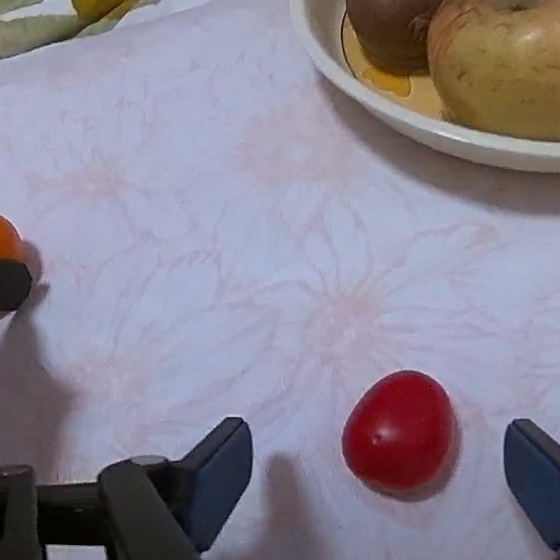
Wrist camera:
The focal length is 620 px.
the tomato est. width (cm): 3.2
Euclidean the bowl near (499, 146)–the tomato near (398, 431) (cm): 9.5
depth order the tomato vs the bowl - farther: bowl
